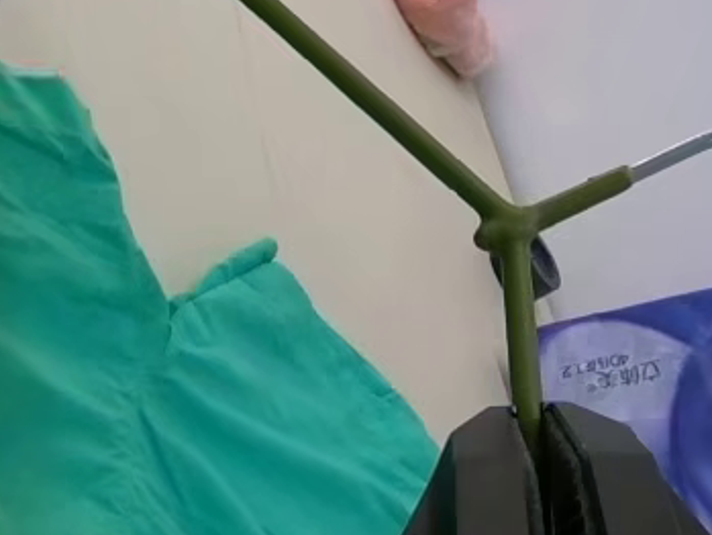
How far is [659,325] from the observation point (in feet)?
1.825

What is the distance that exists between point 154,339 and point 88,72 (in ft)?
0.448

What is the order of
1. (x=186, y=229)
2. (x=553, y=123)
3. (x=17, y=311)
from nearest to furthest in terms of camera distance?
(x=17, y=311) < (x=186, y=229) < (x=553, y=123)

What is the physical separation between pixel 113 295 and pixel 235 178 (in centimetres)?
14.4

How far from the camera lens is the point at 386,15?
781 millimetres

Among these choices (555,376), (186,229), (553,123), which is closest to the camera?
(186,229)

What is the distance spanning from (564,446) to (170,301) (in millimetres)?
272

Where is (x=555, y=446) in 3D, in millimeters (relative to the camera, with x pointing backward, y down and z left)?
(-86, 20, -22)

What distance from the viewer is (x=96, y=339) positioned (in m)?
0.287

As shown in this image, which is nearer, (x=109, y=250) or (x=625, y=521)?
(x=625, y=521)

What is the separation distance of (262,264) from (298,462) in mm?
106

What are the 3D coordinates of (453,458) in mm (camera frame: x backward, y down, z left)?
(-77, 19, -10)

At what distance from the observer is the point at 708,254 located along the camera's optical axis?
687mm

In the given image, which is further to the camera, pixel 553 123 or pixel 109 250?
pixel 553 123

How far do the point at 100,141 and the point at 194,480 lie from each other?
14.7cm

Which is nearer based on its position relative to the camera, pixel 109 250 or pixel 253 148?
pixel 109 250

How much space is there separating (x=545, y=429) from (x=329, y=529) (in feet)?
0.870

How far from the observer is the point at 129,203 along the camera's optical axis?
35.7 centimetres

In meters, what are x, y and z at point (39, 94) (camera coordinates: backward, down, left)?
(-0.336, -0.066, 0.122)

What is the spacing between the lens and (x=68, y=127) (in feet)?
1.105

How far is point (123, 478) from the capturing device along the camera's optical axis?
261 mm

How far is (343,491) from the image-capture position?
359mm

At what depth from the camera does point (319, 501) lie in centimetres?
34.2
